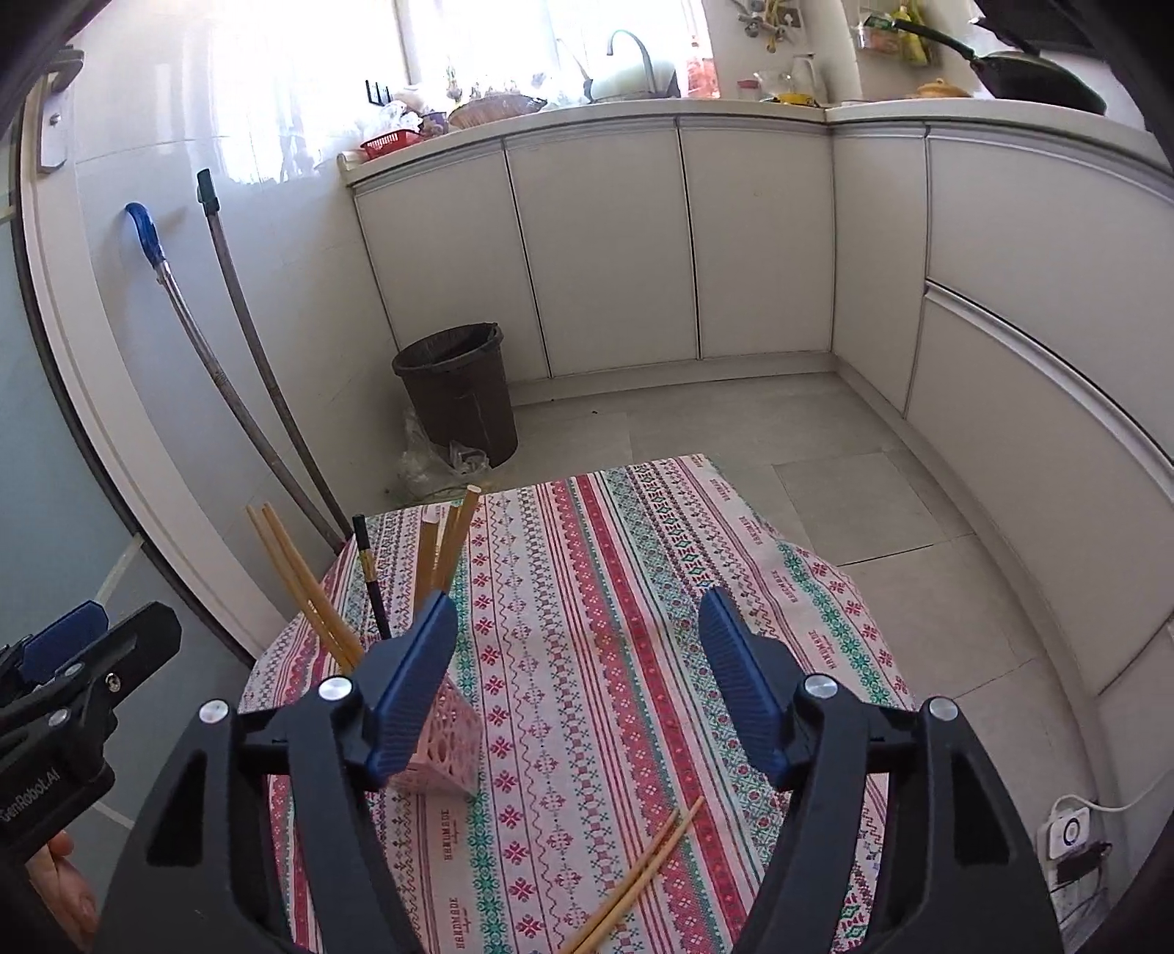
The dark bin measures 21.3 cm across.
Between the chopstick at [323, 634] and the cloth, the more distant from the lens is the cloth.
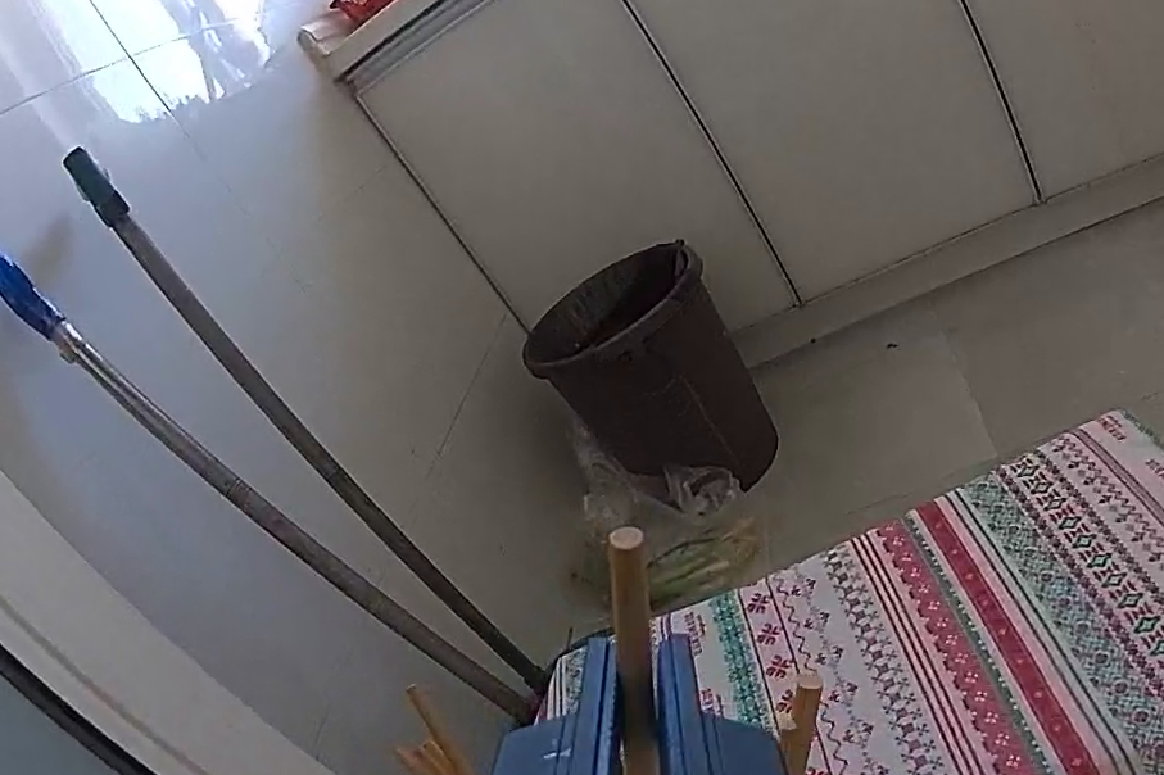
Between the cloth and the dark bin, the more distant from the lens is the dark bin.
